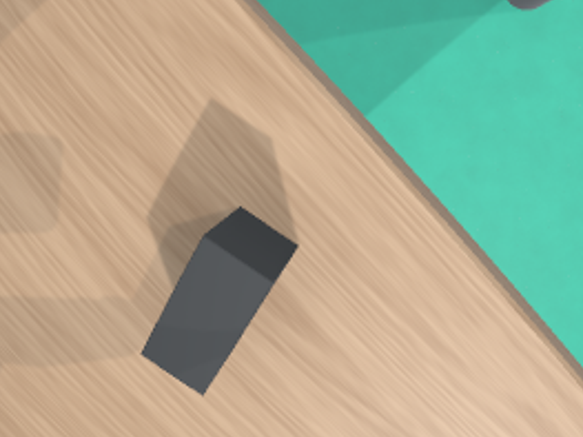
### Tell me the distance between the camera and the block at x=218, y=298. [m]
0.19

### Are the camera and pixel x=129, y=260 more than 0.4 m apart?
no

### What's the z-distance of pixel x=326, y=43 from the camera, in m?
1.11

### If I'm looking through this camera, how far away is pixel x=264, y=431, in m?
0.24

